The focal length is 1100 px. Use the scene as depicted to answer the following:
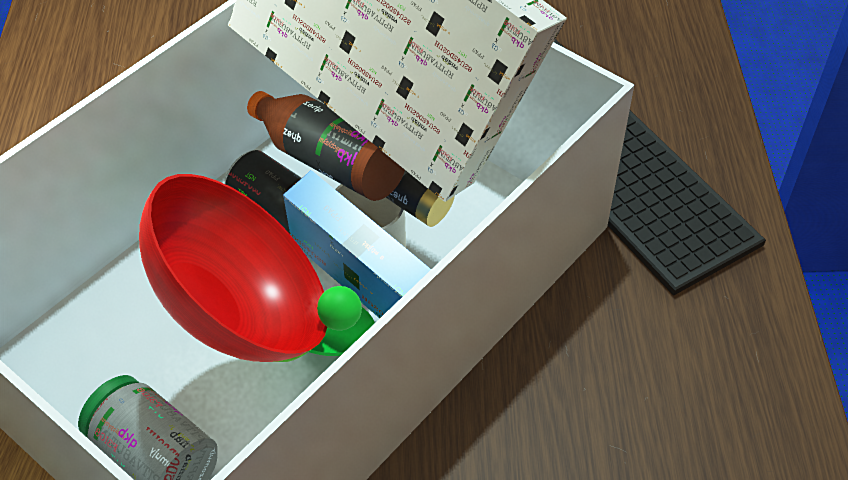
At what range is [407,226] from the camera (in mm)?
1251

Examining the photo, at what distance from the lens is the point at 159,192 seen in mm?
958

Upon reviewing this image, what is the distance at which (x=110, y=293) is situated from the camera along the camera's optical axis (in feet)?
3.922

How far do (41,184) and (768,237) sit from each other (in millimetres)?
780

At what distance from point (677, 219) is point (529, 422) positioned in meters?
0.306

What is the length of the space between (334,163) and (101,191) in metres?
0.255

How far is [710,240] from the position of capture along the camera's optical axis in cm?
121.6

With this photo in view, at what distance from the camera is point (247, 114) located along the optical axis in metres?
1.281

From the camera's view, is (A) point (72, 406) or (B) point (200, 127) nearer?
(A) point (72, 406)

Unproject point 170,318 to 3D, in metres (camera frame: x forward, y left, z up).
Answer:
(1.174, 0.270, -0.084)

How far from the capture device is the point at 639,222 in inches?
48.55

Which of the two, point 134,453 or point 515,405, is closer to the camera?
point 134,453

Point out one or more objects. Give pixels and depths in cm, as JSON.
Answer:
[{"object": "bottle", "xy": [326, 143], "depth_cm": 110.2}, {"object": "bowl", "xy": [229, 271], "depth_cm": 103.4}]

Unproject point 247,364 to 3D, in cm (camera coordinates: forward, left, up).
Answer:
(113.7, 18.2, -12.8)

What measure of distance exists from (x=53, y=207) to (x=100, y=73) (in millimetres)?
362

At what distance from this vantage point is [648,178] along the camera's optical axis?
1.274 metres

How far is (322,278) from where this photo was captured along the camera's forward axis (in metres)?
1.206
